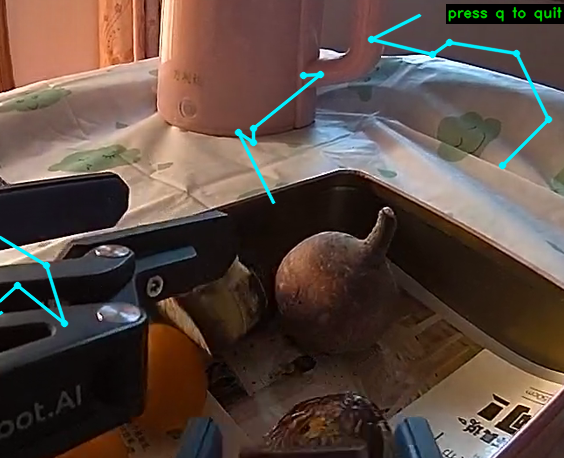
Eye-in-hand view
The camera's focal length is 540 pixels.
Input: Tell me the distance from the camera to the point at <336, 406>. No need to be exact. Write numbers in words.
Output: fifteen centimetres
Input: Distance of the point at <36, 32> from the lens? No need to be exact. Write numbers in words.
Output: ninety-three centimetres
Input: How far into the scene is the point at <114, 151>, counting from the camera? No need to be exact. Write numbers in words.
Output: thirty-eight centimetres
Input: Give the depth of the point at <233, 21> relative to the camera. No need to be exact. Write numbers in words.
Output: thirty-eight centimetres
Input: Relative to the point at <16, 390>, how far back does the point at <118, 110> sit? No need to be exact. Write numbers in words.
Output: thirty-nine centimetres
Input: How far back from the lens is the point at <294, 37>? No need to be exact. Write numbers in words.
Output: thirty-nine centimetres
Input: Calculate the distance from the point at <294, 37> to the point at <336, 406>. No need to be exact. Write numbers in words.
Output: thirty-one centimetres
